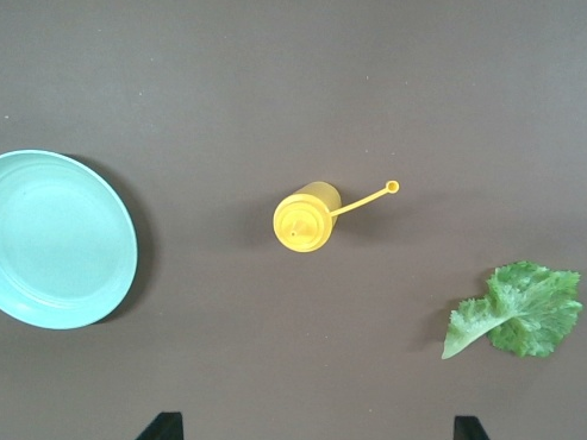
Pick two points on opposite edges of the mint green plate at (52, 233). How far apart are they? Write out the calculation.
Actual size ≈ 19.6 cm
Edges: (53, 152), (53, 327)
Apparent size = 327 - 152 = 175 px
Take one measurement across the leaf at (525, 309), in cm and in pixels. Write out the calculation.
Actual size ≈ 14.5 cm
Edges: (453, 311), (581, 308)
Apparent size = √((581 - 453)² + (311 - 308)²) = 128 px
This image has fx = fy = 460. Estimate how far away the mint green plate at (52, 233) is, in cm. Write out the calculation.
Distance = focal length × actual size / apparent size = 460 × 19.6 / 175 = 51.5 cm
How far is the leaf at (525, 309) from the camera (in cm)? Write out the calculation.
Distance = focal length × actual size / apparent size = 460 × 14.5 / 128 = 52.1 cm
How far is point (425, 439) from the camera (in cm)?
57.2
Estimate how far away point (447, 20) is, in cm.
45.6
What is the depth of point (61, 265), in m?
0.519
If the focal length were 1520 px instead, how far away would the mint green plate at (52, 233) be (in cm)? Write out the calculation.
Distance = focal length × actual size / apparent size = 1520 × 19.6 / 175 = 170.2 cm
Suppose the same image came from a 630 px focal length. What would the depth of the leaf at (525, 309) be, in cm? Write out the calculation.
Distance = focal length × actual size / apparent size = 630 × 14.5 / 128 = 71.4 cm
